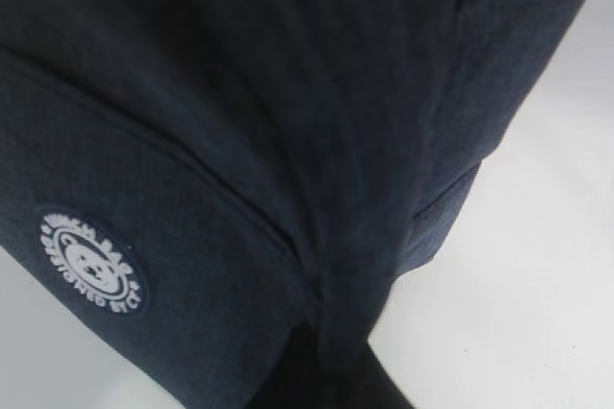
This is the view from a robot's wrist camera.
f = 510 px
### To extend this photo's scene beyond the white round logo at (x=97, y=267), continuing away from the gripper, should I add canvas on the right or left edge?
left

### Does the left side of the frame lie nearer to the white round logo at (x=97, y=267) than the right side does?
yes

